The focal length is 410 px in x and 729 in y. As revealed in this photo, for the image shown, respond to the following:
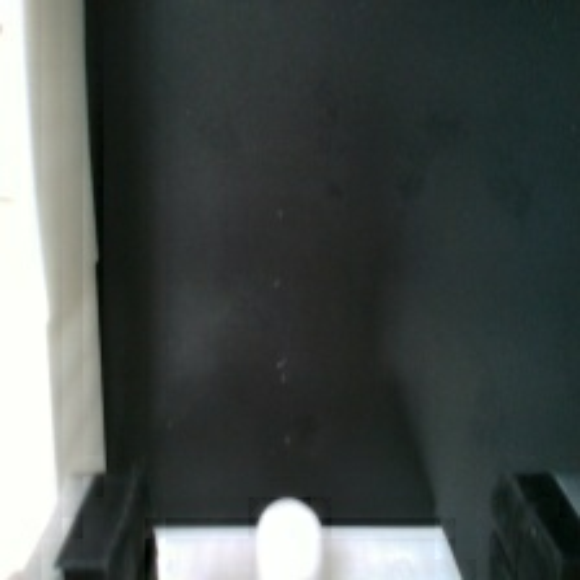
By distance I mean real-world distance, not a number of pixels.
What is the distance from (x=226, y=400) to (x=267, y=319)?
21mm

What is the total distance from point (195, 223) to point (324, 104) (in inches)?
1.72

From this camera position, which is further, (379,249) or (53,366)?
(379,249)

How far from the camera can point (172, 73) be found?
4.59 inches

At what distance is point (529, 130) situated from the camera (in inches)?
4.97

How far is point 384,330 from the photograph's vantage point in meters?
0.134

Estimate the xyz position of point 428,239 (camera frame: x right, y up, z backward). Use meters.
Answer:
(0.043, 0.008, -0.130)

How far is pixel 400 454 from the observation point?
0.142 m

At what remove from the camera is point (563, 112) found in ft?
0.413

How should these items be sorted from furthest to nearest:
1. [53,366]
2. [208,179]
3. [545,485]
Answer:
[208,179]
[53,366]
[545,485]

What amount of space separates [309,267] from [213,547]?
2.53 inches

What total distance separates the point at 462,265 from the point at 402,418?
3.5 cm

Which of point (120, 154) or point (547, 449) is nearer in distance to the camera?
point (120, 154)

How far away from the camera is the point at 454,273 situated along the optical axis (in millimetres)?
132

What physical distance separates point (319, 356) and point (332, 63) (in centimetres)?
5.2

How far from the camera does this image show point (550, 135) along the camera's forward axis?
4.99 inches

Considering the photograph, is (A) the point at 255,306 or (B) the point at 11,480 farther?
(A) the point at 255,306

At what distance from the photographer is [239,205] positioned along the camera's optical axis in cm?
12.4

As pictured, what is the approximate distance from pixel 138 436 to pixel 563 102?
0.480ft

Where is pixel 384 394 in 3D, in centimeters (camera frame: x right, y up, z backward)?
(3.0, -2.1, -13.8)

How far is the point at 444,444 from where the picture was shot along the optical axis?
0.468 ft

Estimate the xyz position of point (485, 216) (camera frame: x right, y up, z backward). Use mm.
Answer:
(60, 12, -130)

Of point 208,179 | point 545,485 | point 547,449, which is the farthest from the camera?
point 547,449
